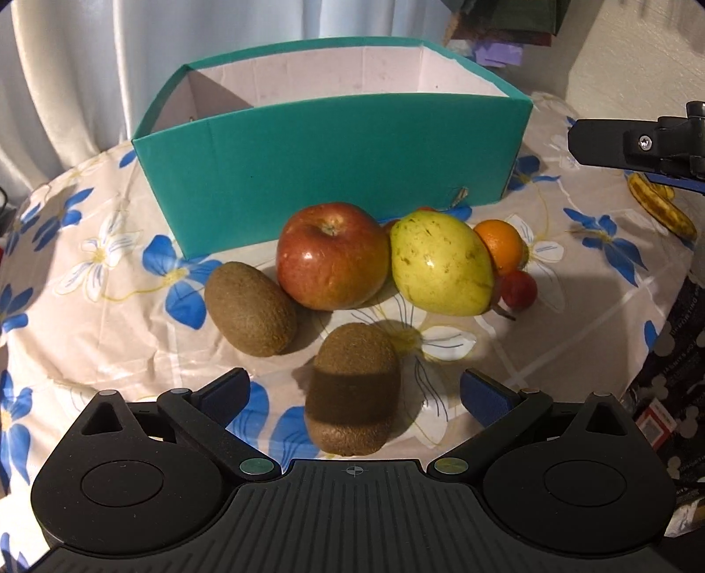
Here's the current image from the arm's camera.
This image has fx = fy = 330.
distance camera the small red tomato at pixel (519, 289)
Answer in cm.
I'd say 20.1 cm.
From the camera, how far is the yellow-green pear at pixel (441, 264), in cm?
It's about 17.1 cm away.
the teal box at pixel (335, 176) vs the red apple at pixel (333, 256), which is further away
My answer is the teal box.
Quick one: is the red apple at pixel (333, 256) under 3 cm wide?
no
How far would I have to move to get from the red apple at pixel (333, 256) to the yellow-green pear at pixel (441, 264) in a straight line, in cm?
They're about 5.7 cm apart.
